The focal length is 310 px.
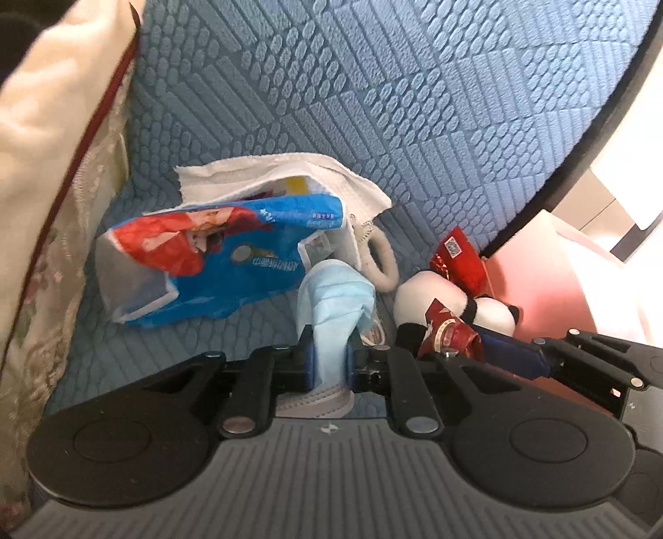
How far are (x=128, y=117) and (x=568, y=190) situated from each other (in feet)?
1.309

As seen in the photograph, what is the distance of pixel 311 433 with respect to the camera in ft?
0.188

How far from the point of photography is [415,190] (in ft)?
0.847

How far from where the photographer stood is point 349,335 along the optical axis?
0.404 feet

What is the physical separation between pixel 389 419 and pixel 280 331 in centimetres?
16.6

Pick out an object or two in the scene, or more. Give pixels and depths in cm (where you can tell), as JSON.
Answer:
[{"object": "white paper towel", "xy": [276, 166]}, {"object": "blue quilted seat cushion", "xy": [414, 104], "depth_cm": 20.1}, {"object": "blue face mask", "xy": [332, 315], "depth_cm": 12.9}]

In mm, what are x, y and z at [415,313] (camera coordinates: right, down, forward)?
(60, 38, 223)

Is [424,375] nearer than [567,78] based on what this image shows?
Yes

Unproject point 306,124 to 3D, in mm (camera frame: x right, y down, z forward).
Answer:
(-20, -101, 213)

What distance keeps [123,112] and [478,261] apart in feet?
1.015

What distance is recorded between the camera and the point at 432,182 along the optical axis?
9.88 inches

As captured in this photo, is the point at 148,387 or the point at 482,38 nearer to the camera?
the point at 148,387

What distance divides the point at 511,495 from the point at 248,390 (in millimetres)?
64

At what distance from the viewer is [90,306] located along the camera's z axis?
0.170 m

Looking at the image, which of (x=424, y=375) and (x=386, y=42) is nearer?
(x=424, y=375)

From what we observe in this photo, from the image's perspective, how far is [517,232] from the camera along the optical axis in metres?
0.269

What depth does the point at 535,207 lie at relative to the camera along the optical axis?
25.9 cm

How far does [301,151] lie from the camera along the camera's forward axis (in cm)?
23.1
